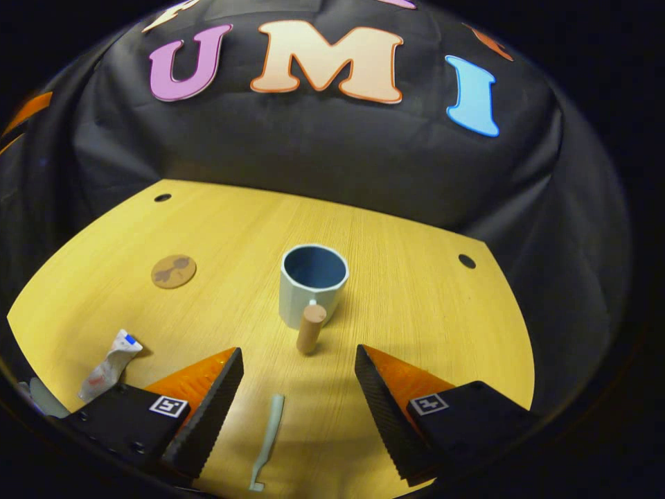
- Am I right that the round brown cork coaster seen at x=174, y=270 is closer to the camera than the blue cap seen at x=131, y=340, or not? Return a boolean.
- False
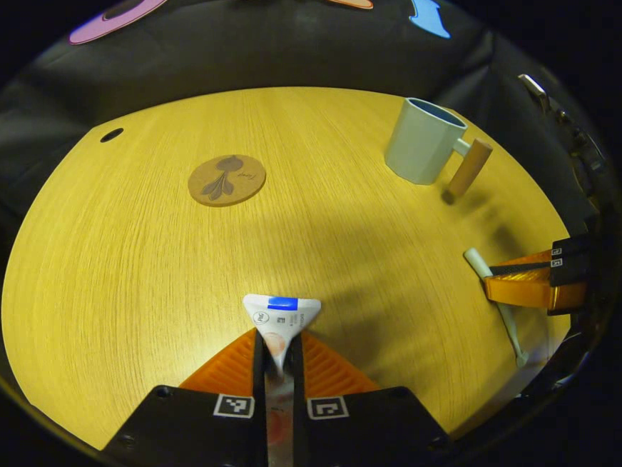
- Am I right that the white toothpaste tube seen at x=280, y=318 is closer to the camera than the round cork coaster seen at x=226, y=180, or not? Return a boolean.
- True
